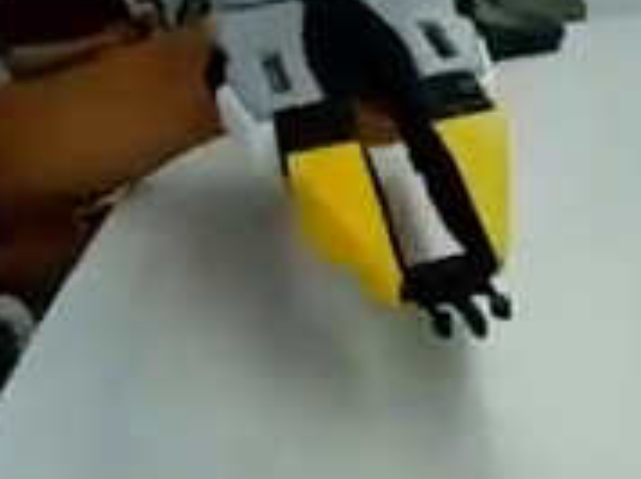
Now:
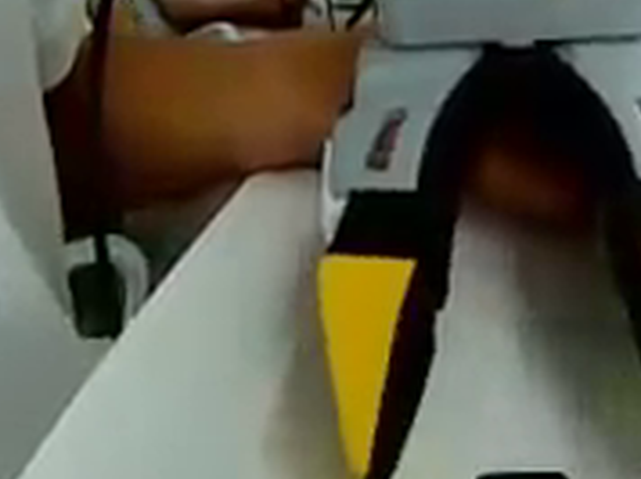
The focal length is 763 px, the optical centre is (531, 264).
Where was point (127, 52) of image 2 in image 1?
out of view
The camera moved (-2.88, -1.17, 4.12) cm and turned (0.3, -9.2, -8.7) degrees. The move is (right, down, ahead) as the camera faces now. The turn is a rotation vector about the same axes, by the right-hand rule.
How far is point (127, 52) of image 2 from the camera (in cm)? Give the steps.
In image 1: out of view, so can't triangulate
Estimated depth ≈ 32.5 cm
